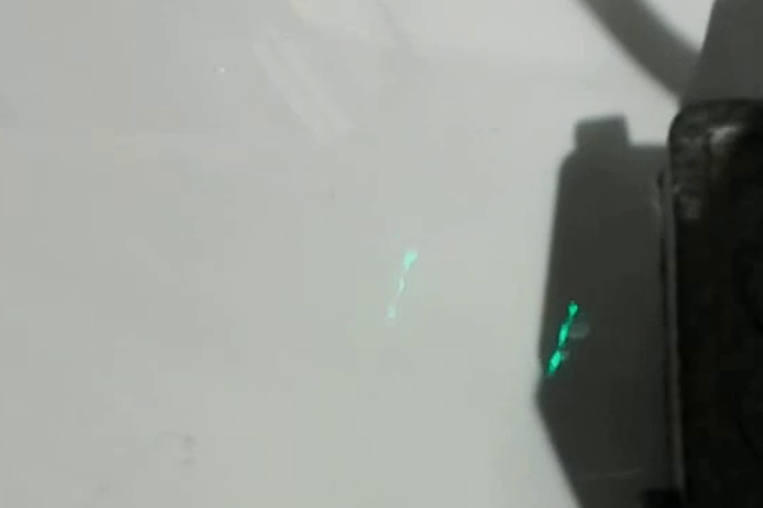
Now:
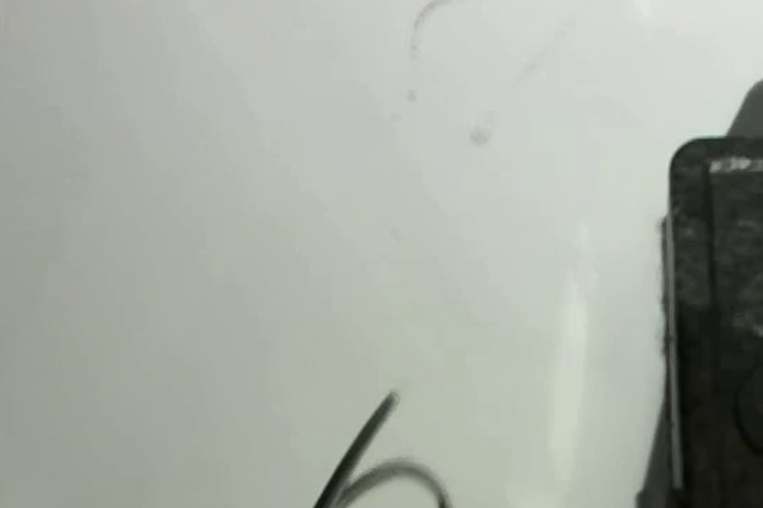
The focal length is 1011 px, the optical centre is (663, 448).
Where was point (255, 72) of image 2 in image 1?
out of view
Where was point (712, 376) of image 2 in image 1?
moved
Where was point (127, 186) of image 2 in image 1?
out of view
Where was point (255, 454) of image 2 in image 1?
out of view
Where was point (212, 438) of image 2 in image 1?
out of view
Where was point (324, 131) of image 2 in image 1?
out of view
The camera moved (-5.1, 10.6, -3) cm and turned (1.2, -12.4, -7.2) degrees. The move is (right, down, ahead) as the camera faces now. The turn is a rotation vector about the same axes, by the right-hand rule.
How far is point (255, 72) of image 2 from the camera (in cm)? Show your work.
Same point in image 1: out of view, so can't triangulate
Depth by eye: about 24.2 cm
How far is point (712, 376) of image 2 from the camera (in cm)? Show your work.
Same point in image 1: it moved, so can't triangulate
Depth by eye: about 15.6 cm
